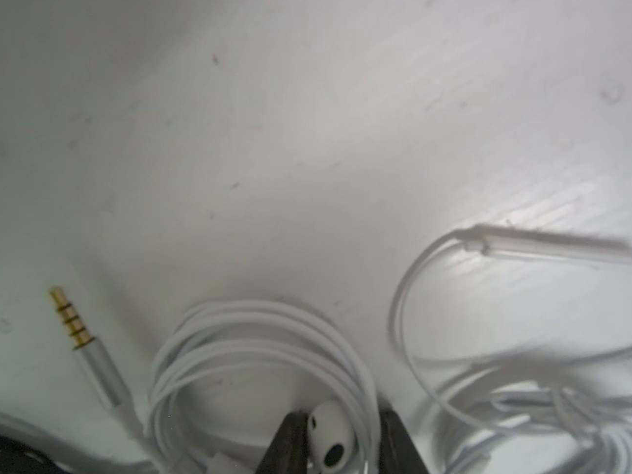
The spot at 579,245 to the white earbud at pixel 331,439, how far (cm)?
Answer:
~7.4 centimetres
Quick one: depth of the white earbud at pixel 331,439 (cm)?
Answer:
~8.5 centimetres
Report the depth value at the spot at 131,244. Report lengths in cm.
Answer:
~8.4 centimetres
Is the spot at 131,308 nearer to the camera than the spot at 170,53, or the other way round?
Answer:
The spot at 170,53
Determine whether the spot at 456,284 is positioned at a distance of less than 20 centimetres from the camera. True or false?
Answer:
True
